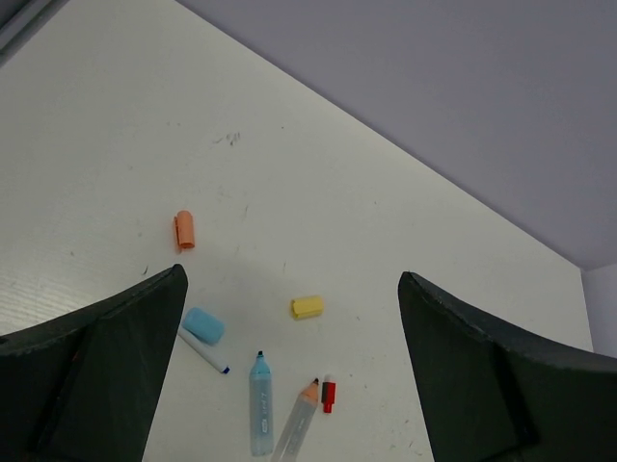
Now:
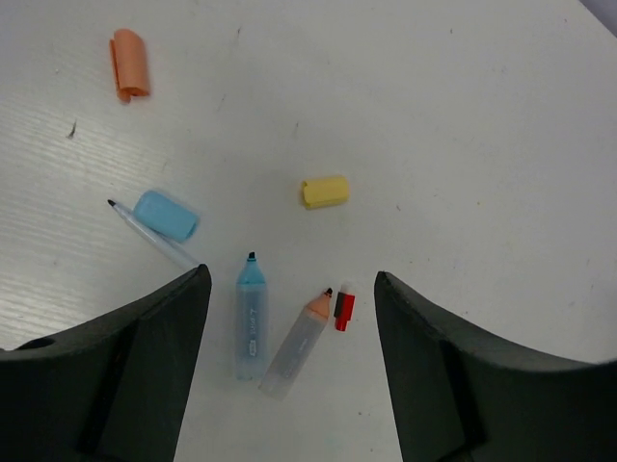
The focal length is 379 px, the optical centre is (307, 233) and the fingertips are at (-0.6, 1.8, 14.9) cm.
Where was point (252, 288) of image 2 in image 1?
[262, 377]
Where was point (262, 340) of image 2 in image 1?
[271, 420]
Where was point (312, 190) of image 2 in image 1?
[299, 305]
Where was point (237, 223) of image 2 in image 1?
[249, 330]
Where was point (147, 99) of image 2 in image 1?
[192, 249]
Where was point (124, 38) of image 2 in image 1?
[185, 215]
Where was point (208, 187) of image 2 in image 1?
[229, 305]
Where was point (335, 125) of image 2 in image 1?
[309, 263]
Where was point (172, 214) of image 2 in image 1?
[206, 322]
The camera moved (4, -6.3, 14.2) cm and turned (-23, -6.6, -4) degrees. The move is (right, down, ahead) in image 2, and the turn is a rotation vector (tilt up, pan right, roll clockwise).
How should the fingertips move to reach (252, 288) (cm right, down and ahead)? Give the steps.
Same point in image 1: (262, 377)
Lens distortion: small
Without the rotation = (262, 377) rotated by (23, 6.6, 4) degrees = (304, 216)
Shift in y = 216 - 288 = -72 px
Pixels from centre = 216 - 233 = -17 px
Depth = (focal length * move down - pixels from centre * move ahead) / shift = (379 * (-6.3) - (-17) * 14.2) / (-72) = (-2387.7 - (-241.4)) / (-72) = -2146.3 / (-72) = 29.8 cm
Right of the camera = (x - centre x) * depth / focal length = (252 - 307) * 29.8 / 379 = -4.3 cm
Down from the camera = (y - centre y) * depth / focal length = (288 - 233) * 29.8 / 379 = 4.3 cm
Offset = (right, down, depth) - fingertips = (-4.3, 4.3, 29.8) - (-0.6, 1.8, 14.9) = (-3.7, 2.5, 14.9) cm
Between the fingers? no
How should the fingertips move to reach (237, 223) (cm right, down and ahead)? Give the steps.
Same point in image 1: (249, 330)
Lens distortion: small
Without the rotation = (249, 330) rotated by (23, 6.6, 4) degrees = (293, 172)
Shift in x = 293 - 237 = 56 px
Pixels from centre = 293 - 307 = -14 px
Depth = (focal length * move right - pixels from centre * move ahead) / shift = (379 * 4 - (-14) * 14.2) / 56 = (1516 - (-198.8)) / 56 = 1714.8 / 56 = 30.6 cm
Right of the camera = (x - centre x) * depth / focal length = (237 - 307) * 30.6 / 379 = -5.7 cm
Down from the camera = (y - centre y) * depth / focal length = (223 - 233) * 30.6 / 379 = -0.8 cm
Offset = (right, down, depth) - fingertips = (-5.7, -0.8, 30.6) - (-0.6, 1.8, 14.9) = (-5.1, -2.6, 15.7) cm
Between the fingers? no
